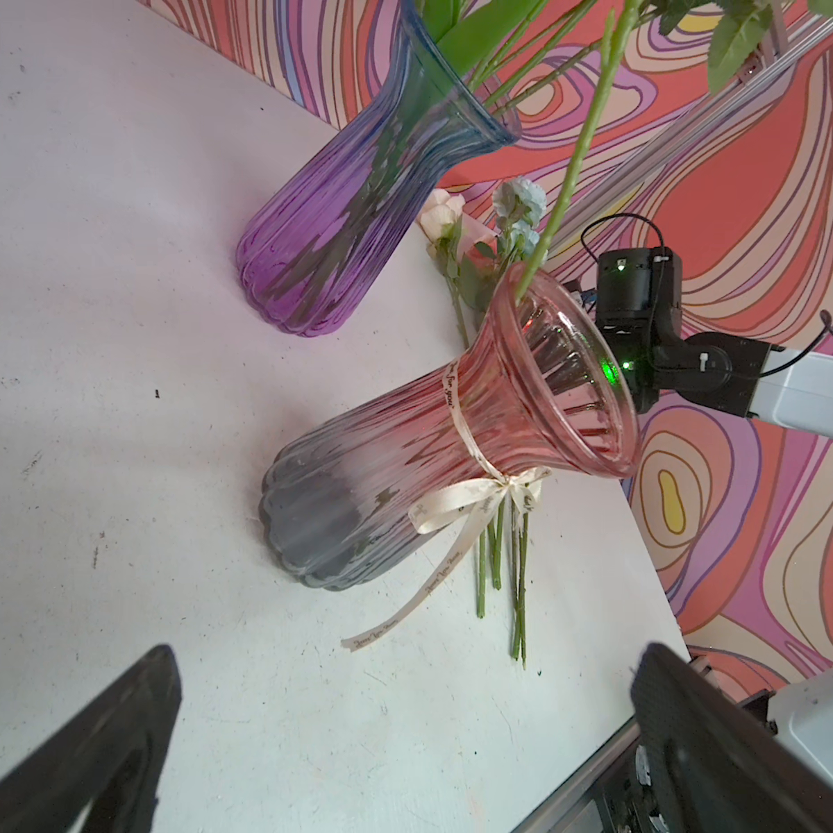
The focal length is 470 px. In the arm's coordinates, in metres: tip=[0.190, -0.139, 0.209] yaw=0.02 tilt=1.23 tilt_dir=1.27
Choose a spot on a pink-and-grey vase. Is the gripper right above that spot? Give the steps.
Pink-and-grey vase: pixel (429, 461)
Spot straight below the gripper: (103, 740)
Error right in the image ≈ 0.068 m
Error up in the image ≈ 0.099 m
Image right, in the arm's axes = (cos(yaw), sin(yaw)) = (cos(0.02), sin(0.02)) = (1.000, 0.020)
Image up, in the arm's axes = (-sin(yaw), cos(yaw)) = (-0.020, 1.000)
Move = error right × image right + error up × image up = 0.068 × (1.000, 0.020) + 0.099 × (-0.020, 1.000) = (0.066, 0.100) m
New position = tip + move = (0.190, -0.139) + (0.066, 0.100) = (0.256, -0.039) m
Distance to move = √(0.066² + 0.100²) = 0.120 m
Lined up (within 0.02 m)? 0.120 ≥ 0.02, so no
